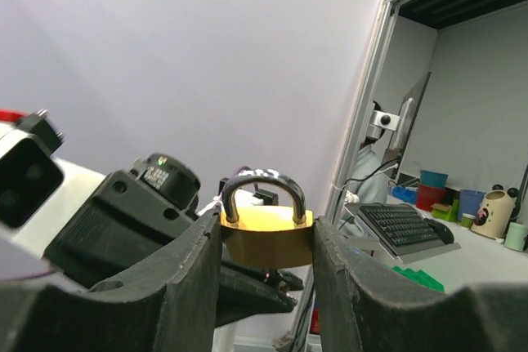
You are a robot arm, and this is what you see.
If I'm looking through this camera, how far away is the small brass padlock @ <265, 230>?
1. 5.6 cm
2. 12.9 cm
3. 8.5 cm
2.
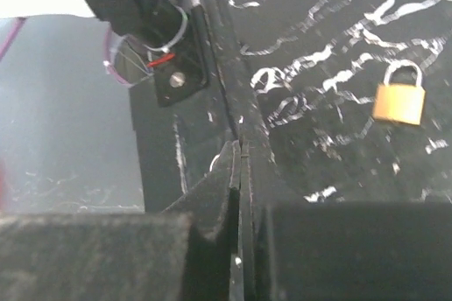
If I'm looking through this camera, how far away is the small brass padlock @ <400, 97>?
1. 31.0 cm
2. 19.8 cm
1.
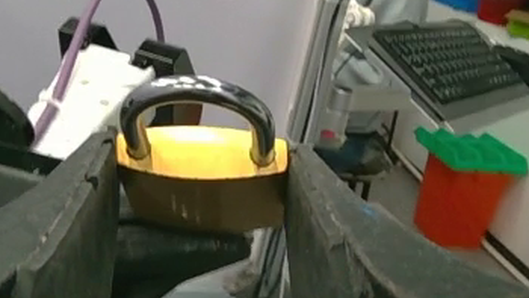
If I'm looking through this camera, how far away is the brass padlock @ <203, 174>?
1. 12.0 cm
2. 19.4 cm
1.
